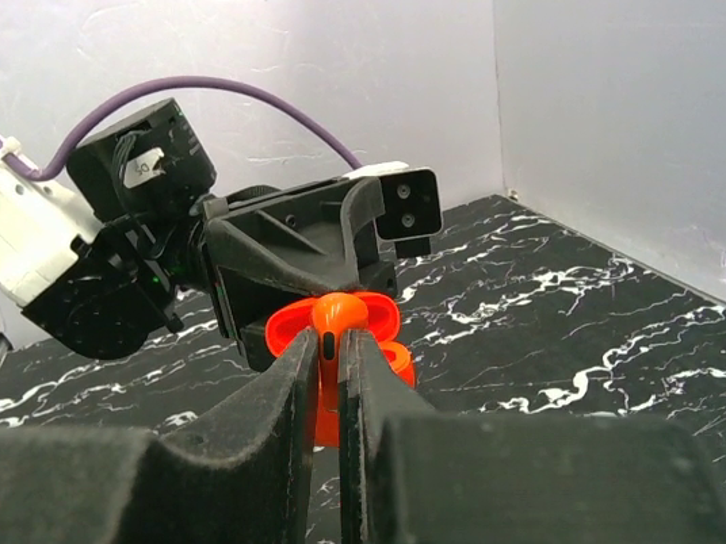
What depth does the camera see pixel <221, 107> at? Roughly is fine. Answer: 26 inches
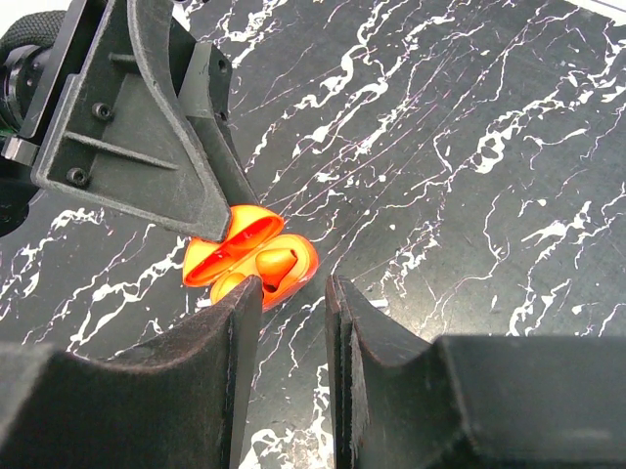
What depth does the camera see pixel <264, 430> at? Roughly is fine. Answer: 12 inches
